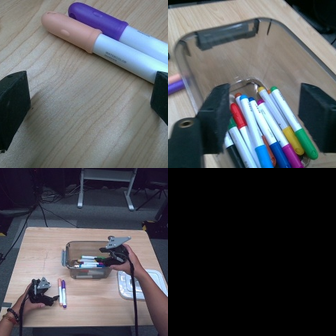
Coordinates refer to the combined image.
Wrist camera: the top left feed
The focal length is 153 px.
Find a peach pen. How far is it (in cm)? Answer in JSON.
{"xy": [71, 29], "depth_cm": 10.7}
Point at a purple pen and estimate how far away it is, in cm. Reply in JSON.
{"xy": [99, 19], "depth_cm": 11.1}
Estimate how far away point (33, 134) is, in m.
0.09
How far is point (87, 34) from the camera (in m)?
0.10
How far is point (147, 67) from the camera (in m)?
0.10
